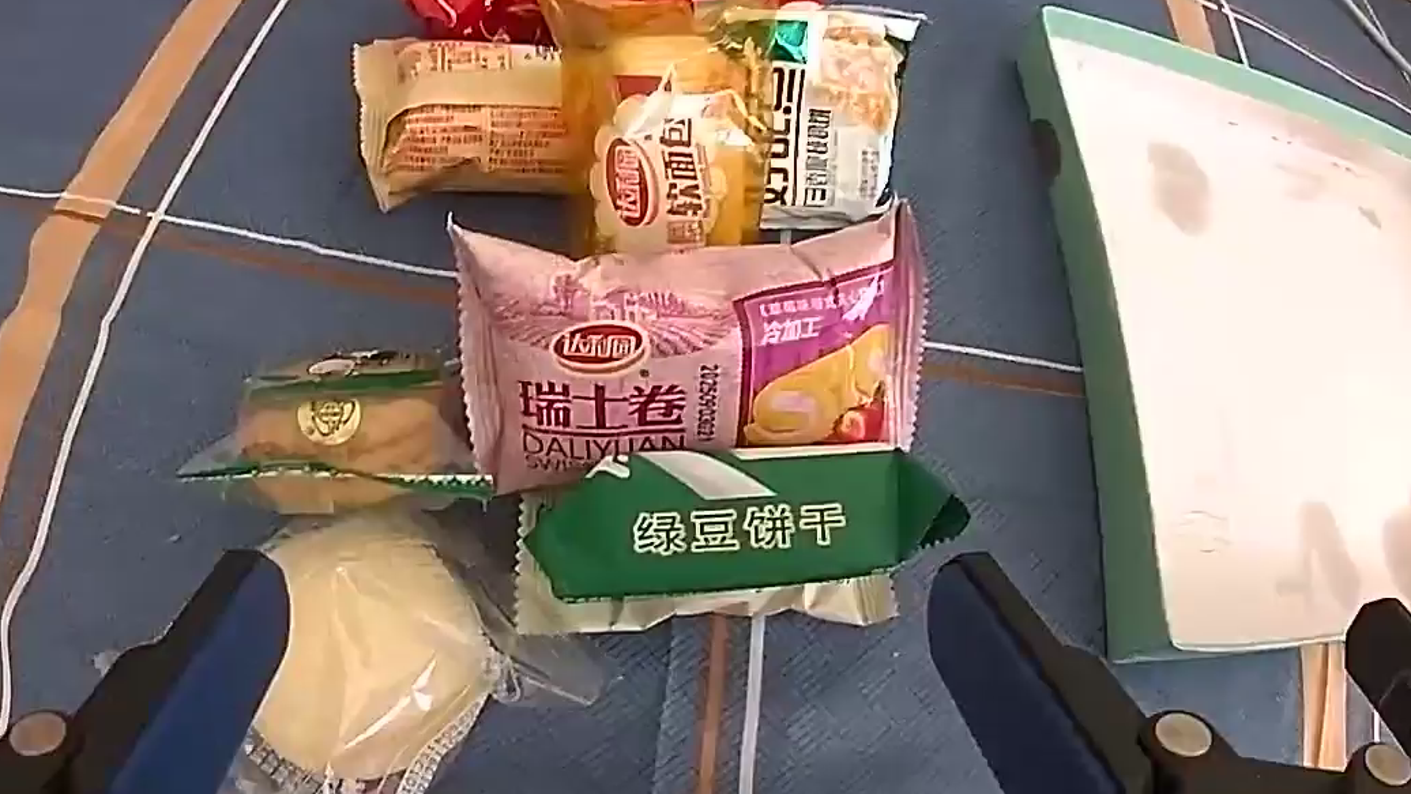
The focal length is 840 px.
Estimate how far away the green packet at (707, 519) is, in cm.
15.9
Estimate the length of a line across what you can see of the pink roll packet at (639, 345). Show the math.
Actual size ≈ 10.5 cm
Edges: (461, 360), (923, 322)
Size in the image = √((923 - 461)² + (360 - 322)²) = 464 px
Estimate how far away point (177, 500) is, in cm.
20.5
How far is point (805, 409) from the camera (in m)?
0.17
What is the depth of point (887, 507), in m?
0.15
